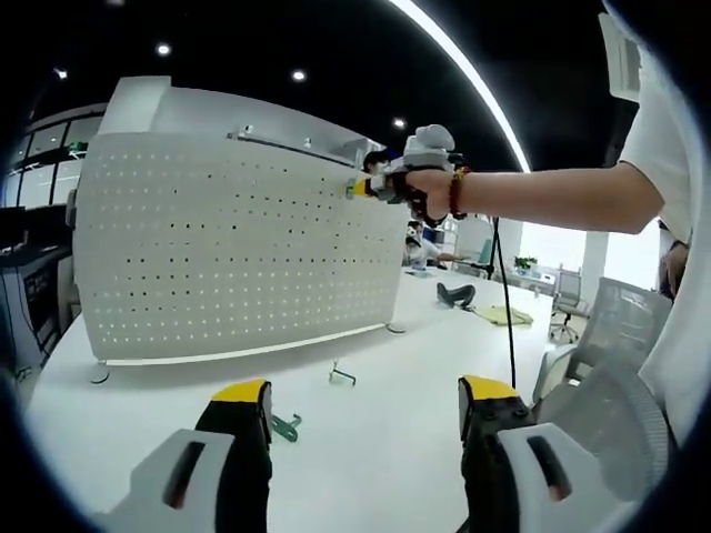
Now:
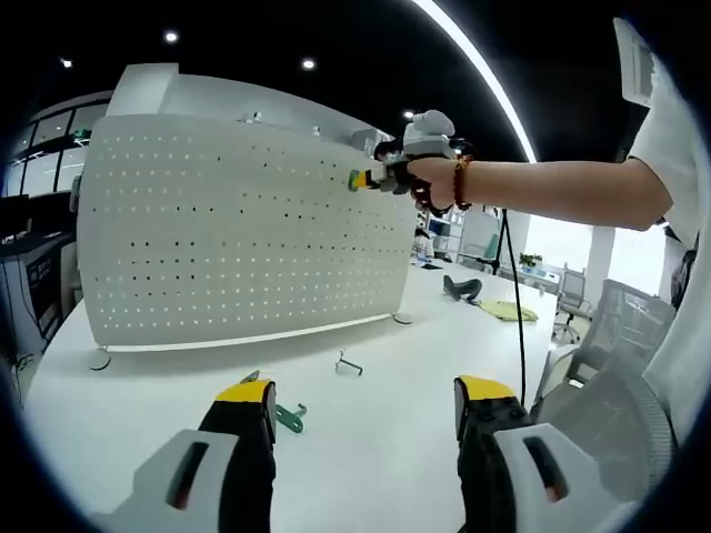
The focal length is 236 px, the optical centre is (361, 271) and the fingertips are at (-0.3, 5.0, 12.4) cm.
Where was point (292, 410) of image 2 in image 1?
[287, 420]
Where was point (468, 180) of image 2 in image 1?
[464, 190]
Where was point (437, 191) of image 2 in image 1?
[433, 201]
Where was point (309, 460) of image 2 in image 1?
[304, 467]
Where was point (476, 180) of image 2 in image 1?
[472, 190]
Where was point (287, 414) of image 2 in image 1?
[282, 424]
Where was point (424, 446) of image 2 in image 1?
[420, 453]
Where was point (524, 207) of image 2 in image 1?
[519, 215]
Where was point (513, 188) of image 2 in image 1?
[508, 197]
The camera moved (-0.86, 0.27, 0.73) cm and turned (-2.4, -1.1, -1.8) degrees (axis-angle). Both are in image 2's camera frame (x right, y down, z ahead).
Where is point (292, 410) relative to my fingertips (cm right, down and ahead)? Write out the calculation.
Match in image 1: (287, 420)
Lens distortion: too large to triangulate
Estimated depth ≈ 25.3 cm
Right of the camera ≈ -8.8 cm
Down from the camera ≈ 17.7 cm
Offset = (right, down, depth) - fingertips = (-8.8, 17.7, 25.3) - (-0.3, 5.0, 12.4) = (-8.5, 12.7, 12.9) cm
Would the fingertips close on that exact spot? no
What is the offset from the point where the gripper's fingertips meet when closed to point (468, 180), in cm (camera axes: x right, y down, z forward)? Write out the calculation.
Match in image 1: (464, 190)
Lens distortion: too large to triangulate
Estimated depth ≈ 23.7 cm
Right of the camera ≈ 12.4 cm
Down from the camera ≈ -10.6 cm
Offset = (right, down, depth) - fingertips = (12.4, -10.6, 23.7) - (-0.3, 5.0, 12.4) = (12.7, -15.6, 11.3) cm
Would the fingertips close on that exact spot? no
